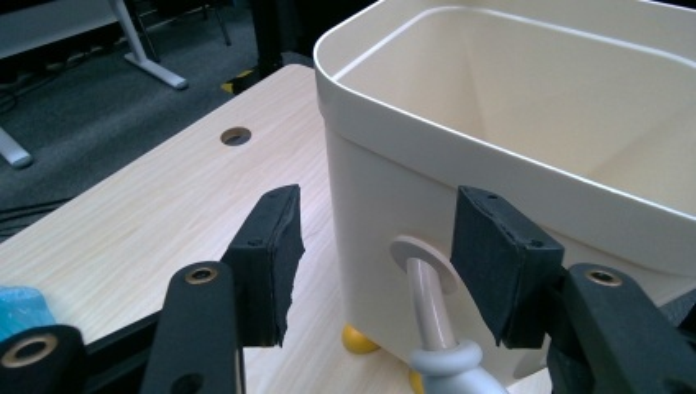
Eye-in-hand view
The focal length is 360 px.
Answer this for the image: point x=442, y=255 closer to the camera than point x=445, y=138? (Y/N) -> N
Point x=439, y=289 — depth (cm)? -> Estimated at 15.4 cm.
Estimate the camera's range to point x=475, y=102. Report lengths in cm. -> 26.5 cm from the camera.
i need the depth for point x=517, y=273
Report lengths in cm. -> The camera is 7.2 cm from point x=517, y=273.
